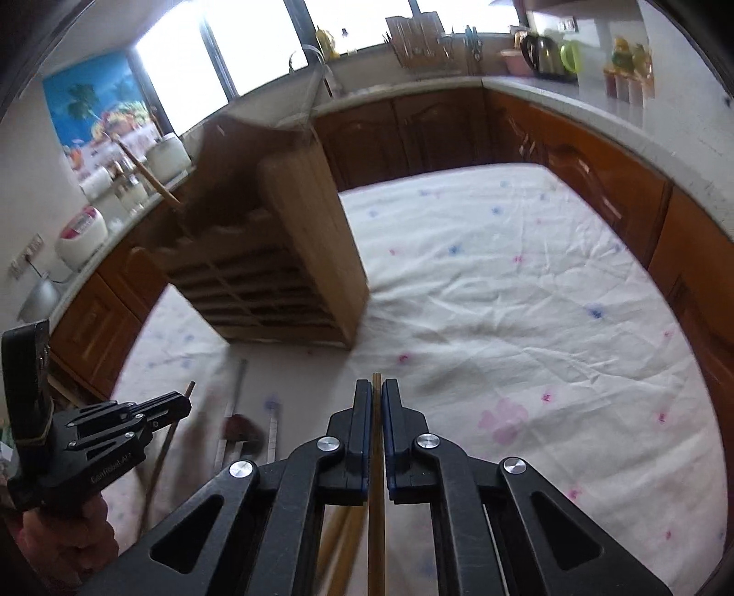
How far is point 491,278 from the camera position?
8.33 inches

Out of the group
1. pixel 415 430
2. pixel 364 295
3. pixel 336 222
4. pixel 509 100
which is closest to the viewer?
pixel 415 430

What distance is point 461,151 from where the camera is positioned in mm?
968

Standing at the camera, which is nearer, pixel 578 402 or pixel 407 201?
pixel 578 402

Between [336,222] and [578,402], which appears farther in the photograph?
[336,222]

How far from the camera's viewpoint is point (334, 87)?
1101 millimetres

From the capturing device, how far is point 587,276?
18.4 cm

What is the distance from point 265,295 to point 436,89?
1.07 metres

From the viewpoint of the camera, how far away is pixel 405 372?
181 mm

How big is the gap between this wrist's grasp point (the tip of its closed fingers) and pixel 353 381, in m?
0.06

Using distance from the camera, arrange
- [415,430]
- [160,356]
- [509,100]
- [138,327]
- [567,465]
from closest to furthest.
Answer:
1. [415,430]
2. [567,465]
3. [160,356]
4. [509,100]
5. [138,327]

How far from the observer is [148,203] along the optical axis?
3.051 feet

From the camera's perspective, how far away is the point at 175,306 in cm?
34.3

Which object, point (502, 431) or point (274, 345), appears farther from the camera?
point (274, 345)

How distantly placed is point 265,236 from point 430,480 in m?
0.13

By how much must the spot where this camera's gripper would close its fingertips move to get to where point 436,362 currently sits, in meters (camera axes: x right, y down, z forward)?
(0.041, -0.005, 0.050)

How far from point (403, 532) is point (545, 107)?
68.0 centimetres

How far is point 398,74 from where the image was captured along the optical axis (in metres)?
1.09

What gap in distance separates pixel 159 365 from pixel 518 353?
367 millimetres

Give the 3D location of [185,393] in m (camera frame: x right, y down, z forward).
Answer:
(-0.179, 0.075, 0.219)

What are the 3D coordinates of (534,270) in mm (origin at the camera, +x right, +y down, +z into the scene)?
(133, -37, 204)

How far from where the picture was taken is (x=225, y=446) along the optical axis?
176mm

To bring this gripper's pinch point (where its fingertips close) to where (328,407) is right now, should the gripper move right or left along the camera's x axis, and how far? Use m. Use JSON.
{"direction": "left", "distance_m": 0.031}

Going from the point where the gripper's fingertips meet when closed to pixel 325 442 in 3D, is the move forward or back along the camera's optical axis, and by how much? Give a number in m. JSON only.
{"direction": "back", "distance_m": 0.056}

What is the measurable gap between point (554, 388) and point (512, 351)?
3.8 cm

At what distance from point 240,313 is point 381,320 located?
0.11 m

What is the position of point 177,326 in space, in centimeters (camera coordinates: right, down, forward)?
(-25.5, 1.5, 30.5)
